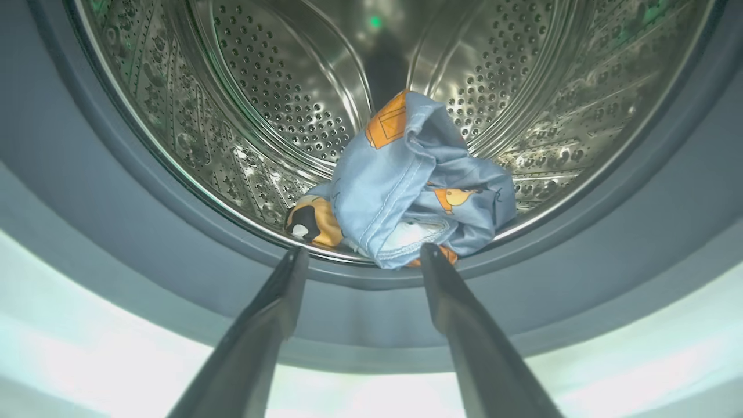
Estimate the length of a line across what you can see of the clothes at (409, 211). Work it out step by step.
Physical size ≈ 10.4 cm
Opposite edges: (346, 148), (457, 259)
Size in pixels = √((457 - 346)² + (259 - 148)²) = 157 px
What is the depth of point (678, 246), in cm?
11.0
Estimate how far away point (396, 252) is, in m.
0.17
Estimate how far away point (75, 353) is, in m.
0.13
